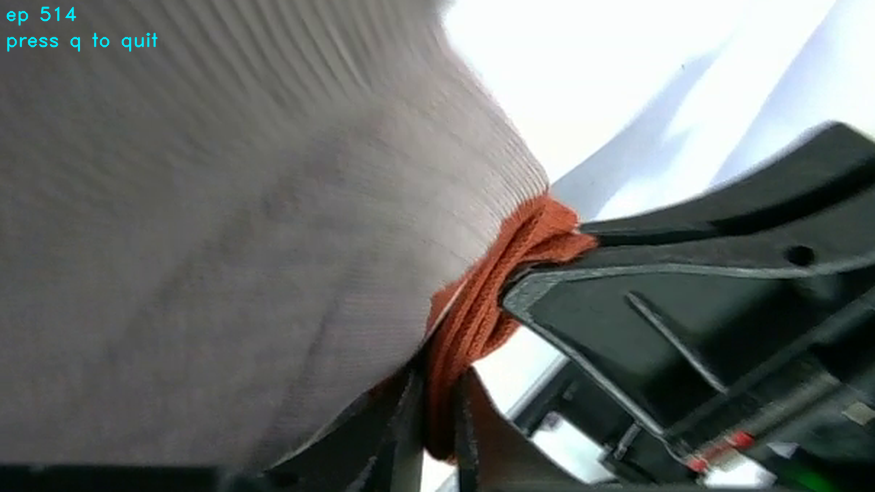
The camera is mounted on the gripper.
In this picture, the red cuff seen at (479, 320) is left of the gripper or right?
Right
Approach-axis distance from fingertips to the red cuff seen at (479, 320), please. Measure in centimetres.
Roughly 0.6 centimetres
